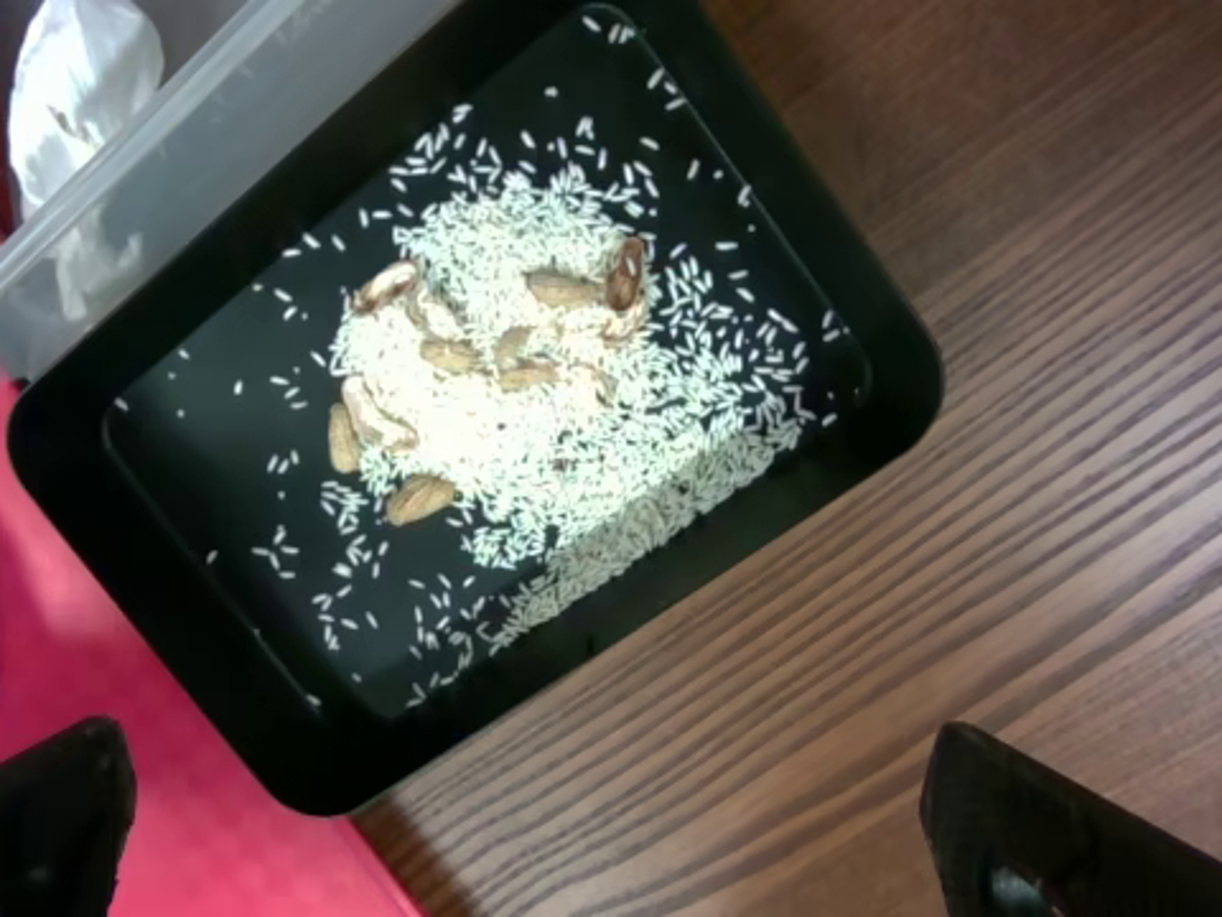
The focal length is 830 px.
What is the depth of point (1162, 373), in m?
0.273
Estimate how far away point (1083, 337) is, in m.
0.274
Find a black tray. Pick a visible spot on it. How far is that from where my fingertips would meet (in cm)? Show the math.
Where the fingertips would meet: pixel (525, 760), depth ~ 9.5 cm
Black tray: pixel (159, 495), depth ~ 32.2 cm
Forward = object depth - fingertip depth = 32.2 - 9.5 = 22.7 cm
Right of the fingertips ~ -14.3 cm
Down from the fingertips ~ -2.0 cm
Distance = sqrt(forward**2 + right**2 + down**2) = sqrt(22.7**2 + (-14.3)**2 + (-2.0)**2) = 26.9 cm
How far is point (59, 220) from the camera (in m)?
0.204
